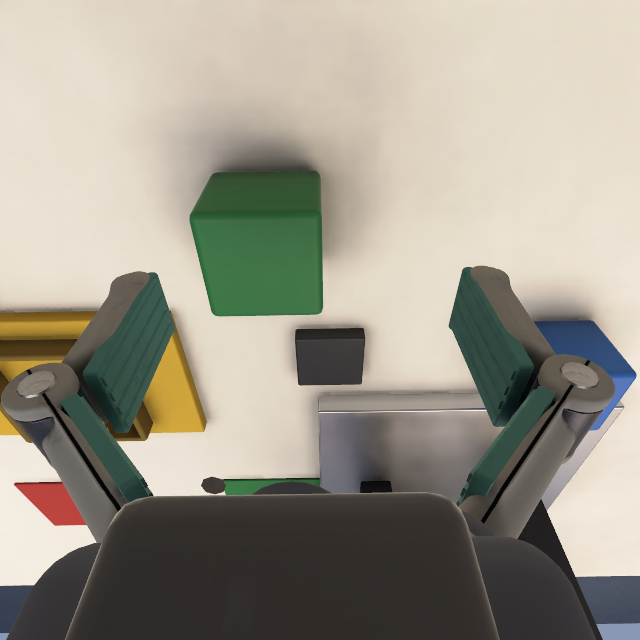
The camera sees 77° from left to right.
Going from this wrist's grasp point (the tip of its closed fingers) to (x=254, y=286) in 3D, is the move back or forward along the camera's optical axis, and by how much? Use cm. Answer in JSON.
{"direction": "forward", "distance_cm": 6.6}

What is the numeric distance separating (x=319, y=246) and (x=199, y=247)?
0.056 metres

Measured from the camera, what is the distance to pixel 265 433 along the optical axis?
0.376 metres

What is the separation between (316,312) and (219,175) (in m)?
0.089

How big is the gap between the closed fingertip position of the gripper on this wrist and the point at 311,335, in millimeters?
152

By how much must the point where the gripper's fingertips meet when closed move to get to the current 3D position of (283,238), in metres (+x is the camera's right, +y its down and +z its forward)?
(-0.014, -0.030, 0.049)

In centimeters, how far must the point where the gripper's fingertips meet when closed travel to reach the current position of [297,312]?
7.7

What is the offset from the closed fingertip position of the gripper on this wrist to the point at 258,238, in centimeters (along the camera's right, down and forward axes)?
(-2.5, -3.0, 4.9)

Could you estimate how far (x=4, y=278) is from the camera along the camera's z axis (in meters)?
0.263

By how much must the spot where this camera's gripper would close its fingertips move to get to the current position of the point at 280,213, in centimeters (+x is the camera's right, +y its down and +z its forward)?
(-1.4, -4.0, 4.3)

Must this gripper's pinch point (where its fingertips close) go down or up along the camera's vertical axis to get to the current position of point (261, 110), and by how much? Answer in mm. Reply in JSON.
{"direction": "up", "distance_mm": 97}

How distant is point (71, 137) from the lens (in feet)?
0.682

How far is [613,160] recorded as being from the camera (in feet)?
0.715

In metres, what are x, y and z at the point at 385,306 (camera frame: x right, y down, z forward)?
(0.046, -0.009, 0.281)

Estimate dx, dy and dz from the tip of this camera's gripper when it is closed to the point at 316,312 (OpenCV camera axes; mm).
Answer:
(1, 3, 77)

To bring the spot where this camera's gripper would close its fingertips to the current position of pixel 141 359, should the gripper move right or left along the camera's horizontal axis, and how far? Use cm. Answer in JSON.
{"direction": "left", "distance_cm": 4.9}

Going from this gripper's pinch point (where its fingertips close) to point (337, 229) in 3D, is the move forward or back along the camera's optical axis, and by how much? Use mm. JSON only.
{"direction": "forward", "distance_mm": 106}

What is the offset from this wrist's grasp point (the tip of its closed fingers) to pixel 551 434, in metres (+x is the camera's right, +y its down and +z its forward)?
(0.052, 0.032, -0.050)

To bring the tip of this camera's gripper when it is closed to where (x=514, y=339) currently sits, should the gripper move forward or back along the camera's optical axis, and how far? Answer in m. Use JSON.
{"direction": "back", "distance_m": 0.035}

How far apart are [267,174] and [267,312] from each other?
0.073 metres
